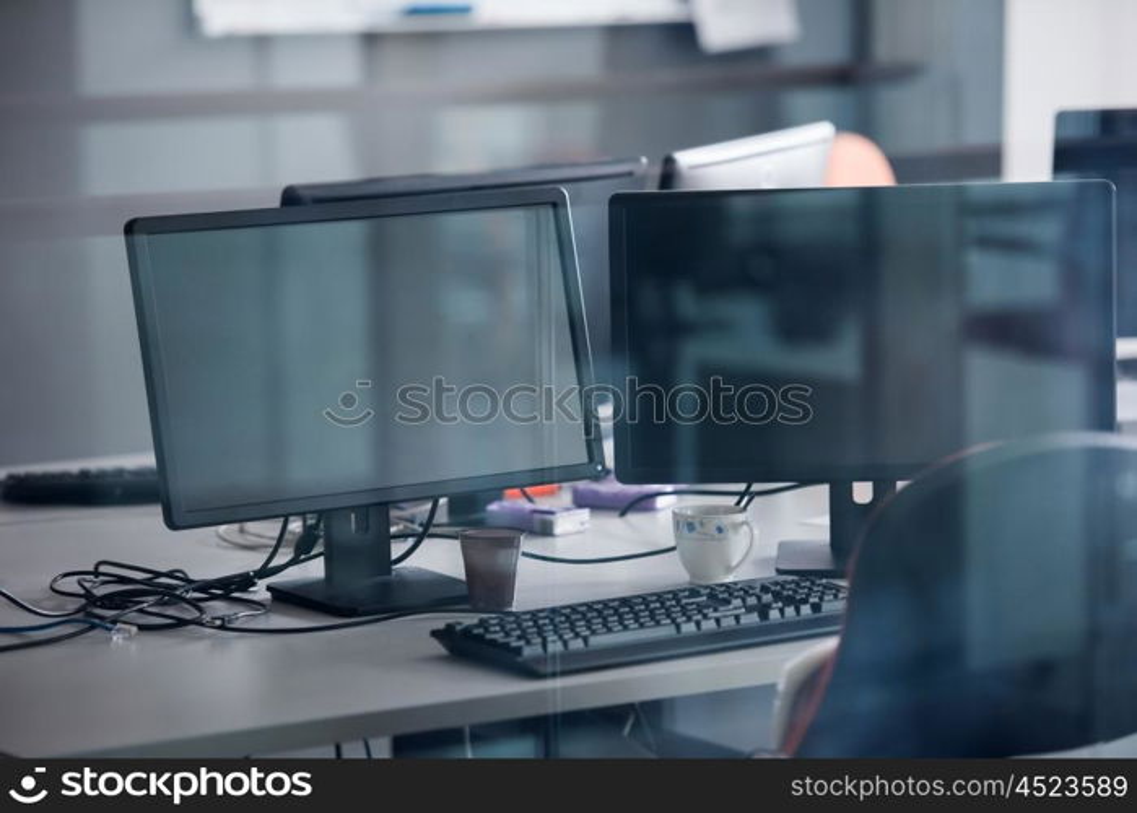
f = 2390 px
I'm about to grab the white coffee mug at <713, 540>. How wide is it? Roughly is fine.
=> around 0.1 m
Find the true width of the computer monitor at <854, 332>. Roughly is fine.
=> around 0.5 m
